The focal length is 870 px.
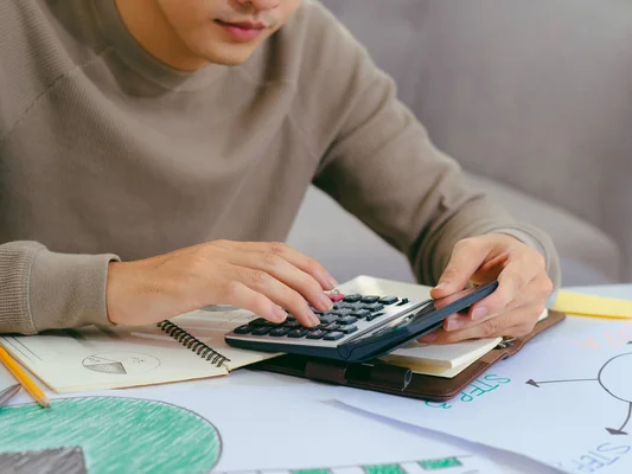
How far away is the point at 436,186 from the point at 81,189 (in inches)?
18.0

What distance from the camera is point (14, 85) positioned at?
3.08ft

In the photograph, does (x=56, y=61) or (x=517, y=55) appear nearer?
(x=56, y=61)

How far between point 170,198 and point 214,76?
0.52 ft

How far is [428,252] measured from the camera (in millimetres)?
1118

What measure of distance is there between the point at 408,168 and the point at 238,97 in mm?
247

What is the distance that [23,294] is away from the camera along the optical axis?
72cm

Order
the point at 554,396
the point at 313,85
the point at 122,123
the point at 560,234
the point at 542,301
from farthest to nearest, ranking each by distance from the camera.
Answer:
1. the point at 560,234
2. the point at 313,85
3. the point at 122,123
4. the point at 542,301
5. the point at 554,396

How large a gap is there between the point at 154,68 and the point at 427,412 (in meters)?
0.56

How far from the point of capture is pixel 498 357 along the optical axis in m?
0.72

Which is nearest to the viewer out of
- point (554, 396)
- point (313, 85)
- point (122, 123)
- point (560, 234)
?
point (554, 396)

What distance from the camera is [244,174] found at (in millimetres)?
1130

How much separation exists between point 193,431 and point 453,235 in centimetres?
57

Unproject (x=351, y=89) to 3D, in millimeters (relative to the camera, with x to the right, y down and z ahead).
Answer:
(49, -205, 1208)

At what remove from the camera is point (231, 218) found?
117 centimetres

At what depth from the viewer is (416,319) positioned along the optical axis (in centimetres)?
66

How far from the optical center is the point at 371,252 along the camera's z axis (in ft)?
5.39

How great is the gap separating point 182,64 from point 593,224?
104 centimetres

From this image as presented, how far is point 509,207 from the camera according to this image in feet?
5.73

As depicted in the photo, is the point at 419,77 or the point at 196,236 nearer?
the point at 196,236

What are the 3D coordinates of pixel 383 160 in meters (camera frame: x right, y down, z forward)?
(0.09, -0.10, 1.19)

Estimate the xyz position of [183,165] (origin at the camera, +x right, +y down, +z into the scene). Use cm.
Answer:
(-16, -9, 104)

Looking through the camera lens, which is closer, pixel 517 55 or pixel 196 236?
pixel 196 236
